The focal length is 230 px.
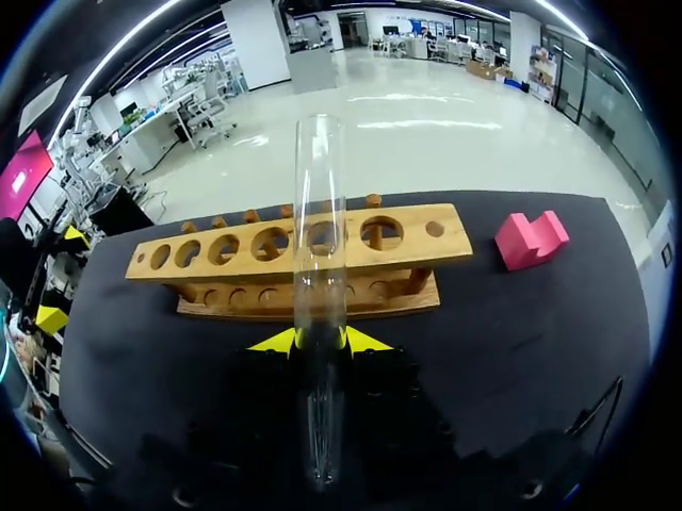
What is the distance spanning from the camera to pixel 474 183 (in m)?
1.360

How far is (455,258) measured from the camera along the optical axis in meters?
0.097

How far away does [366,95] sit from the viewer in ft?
8.382

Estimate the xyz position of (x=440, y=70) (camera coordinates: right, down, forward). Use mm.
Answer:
(2427, -3791, 3220)

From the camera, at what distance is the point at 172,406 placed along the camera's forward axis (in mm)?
134

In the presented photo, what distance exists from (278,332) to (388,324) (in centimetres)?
8.7

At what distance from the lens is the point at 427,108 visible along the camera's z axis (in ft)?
7.053

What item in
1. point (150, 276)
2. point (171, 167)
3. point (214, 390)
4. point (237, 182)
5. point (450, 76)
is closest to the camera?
point (150, 276)

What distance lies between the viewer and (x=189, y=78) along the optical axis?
2688 mm

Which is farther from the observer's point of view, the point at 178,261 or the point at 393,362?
the point at 178,261

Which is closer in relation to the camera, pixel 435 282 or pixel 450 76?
pixel 435 282

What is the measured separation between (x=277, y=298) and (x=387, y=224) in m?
0.109

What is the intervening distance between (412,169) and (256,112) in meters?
2.543

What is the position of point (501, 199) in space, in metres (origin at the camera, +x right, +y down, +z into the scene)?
(0.216, -0.060, 0.213)

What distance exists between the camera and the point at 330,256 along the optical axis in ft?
0.295

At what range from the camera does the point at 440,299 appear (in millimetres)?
165

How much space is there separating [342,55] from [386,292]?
532.2 centimetres

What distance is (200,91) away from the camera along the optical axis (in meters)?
2.246

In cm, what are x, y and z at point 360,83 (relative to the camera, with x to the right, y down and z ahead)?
(54.4, -265.8, 290.5)

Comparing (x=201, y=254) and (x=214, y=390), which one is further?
(x=214, y=390)

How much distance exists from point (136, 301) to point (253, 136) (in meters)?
2.497

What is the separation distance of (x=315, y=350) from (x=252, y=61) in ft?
16.602

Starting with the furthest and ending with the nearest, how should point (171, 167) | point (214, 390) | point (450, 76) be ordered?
point (450, 76) > point (171, 167) > point (214, 390)
